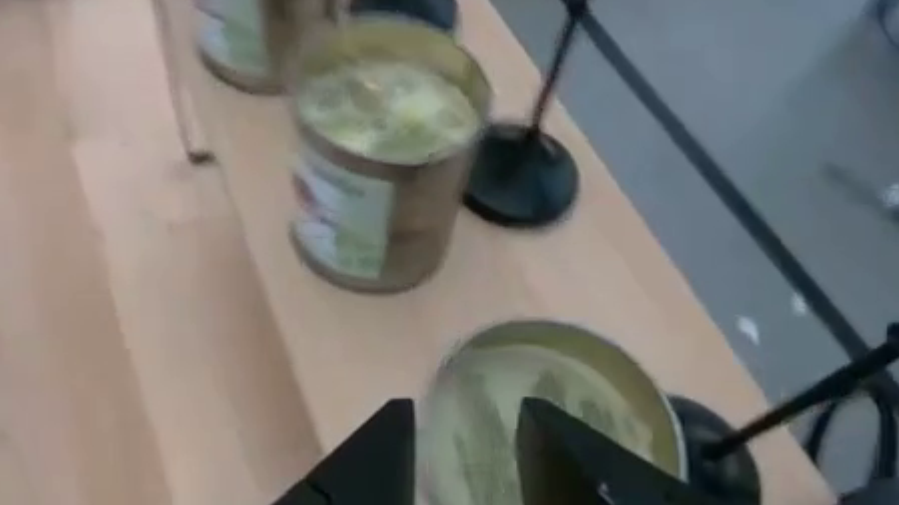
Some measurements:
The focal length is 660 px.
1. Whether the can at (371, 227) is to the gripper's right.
no
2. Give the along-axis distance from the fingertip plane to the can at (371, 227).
Only counting the approach direction, the can at (371, 227) is forward of the fingertip plane by 154 millimeters.
